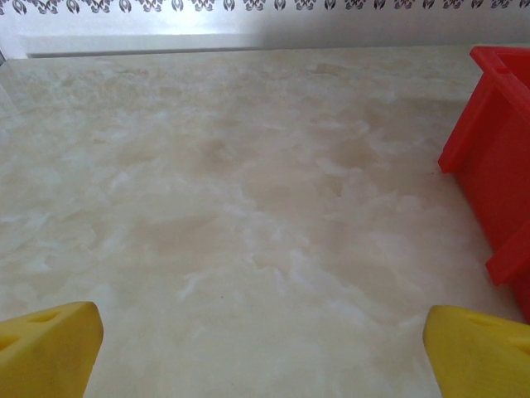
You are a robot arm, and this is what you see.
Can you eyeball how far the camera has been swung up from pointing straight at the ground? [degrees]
43 deg.
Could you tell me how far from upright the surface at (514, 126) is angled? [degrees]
7 deg.
